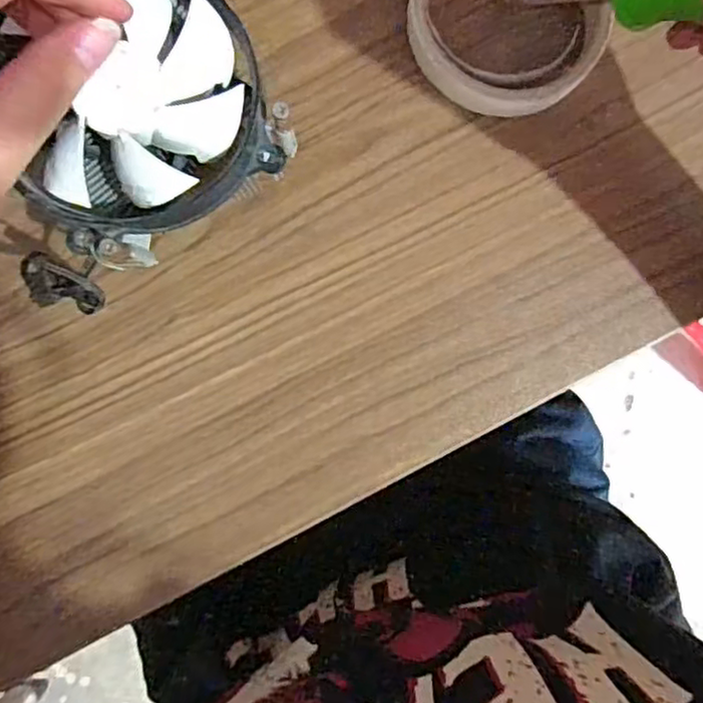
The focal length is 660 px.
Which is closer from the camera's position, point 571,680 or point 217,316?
point 571,680

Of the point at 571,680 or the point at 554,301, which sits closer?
the point at 571,680

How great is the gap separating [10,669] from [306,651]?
0.392ft

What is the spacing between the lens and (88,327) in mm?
287

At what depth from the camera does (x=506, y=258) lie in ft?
0.949

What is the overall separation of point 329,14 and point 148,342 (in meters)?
0.166

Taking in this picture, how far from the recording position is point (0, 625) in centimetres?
29.1

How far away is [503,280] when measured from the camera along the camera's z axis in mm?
290

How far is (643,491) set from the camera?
3.414 ft

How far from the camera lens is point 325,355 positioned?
293 mm

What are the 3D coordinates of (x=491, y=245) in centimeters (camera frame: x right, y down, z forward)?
(6.3, -4.8, 28.9)

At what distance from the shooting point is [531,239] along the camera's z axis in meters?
0.289

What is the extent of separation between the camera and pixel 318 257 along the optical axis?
0.291 meters

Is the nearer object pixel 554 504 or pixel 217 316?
pixel 217 316

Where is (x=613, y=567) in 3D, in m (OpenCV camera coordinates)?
(0.162, 0.132, 0.411)

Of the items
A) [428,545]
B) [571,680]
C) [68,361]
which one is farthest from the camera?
[428,545]

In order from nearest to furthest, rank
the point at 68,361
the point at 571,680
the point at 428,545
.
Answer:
the point at 571,680, the point at 68,361, the point at 428,545

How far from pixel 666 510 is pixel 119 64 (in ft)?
3.379

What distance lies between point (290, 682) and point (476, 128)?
0.253 metres

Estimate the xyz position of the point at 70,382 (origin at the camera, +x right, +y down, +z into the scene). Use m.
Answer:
(-0.119, 0.012, 0.290)

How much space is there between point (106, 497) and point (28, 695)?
893mm

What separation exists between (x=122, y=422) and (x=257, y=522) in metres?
0.072

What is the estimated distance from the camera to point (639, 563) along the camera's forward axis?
0.422 m
